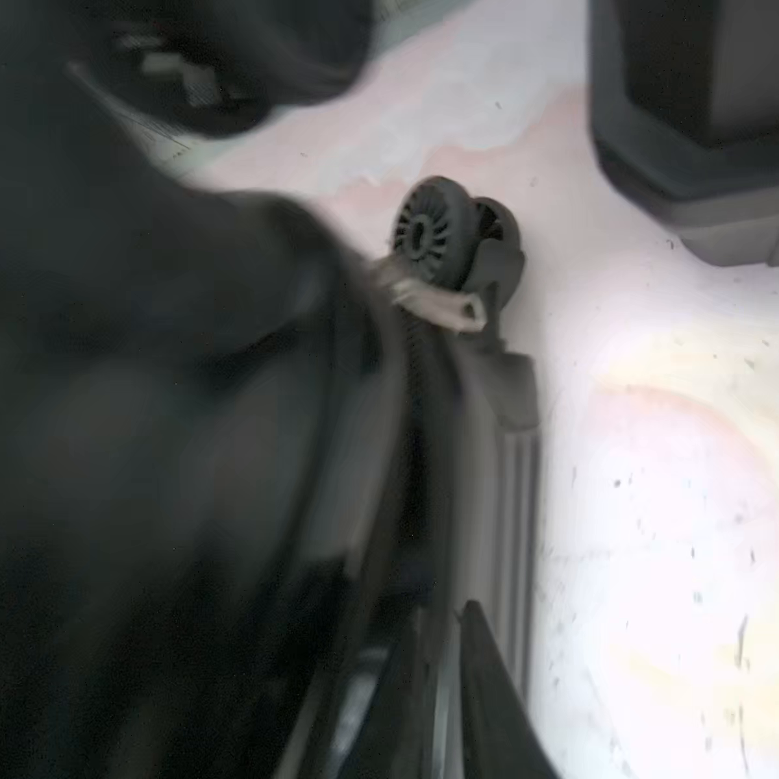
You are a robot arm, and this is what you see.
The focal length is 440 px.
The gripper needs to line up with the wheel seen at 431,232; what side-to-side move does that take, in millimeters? Probably 4 millimetres left.
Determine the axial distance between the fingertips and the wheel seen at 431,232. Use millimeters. 126 millimetres.
